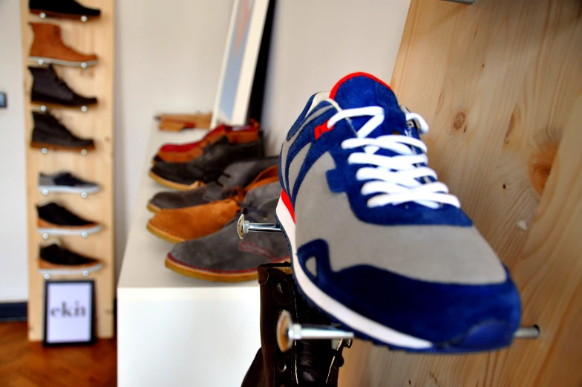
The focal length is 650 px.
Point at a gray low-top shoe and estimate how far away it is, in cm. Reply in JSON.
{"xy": [214, 187], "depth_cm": 106.5}
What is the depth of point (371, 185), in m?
0.398
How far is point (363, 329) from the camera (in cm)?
36.0
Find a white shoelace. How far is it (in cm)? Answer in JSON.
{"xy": [393, 167], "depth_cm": 40.8}
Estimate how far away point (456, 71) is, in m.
0.492
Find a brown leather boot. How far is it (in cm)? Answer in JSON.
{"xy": [205, 212], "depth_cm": 92.0}
